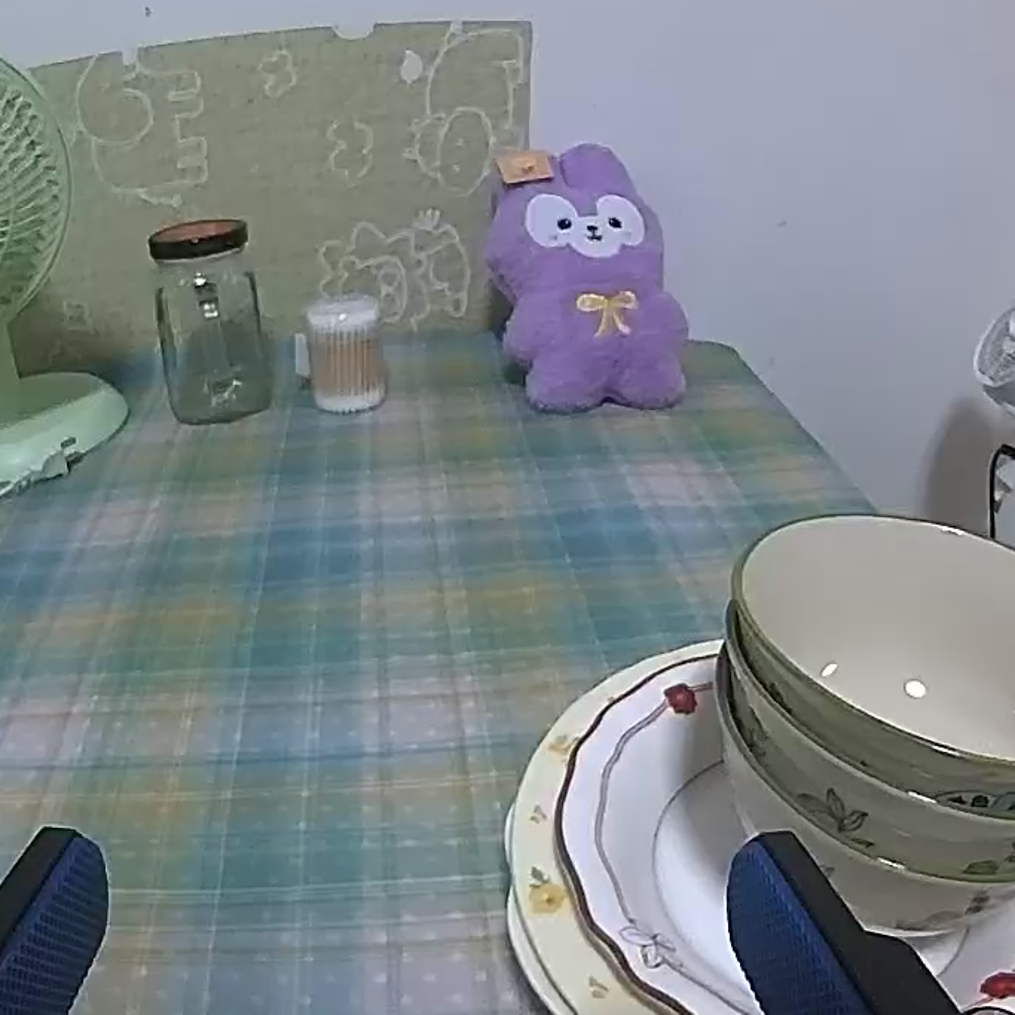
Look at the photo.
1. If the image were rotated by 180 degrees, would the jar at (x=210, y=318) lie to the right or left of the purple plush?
right
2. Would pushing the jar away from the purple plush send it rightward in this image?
no
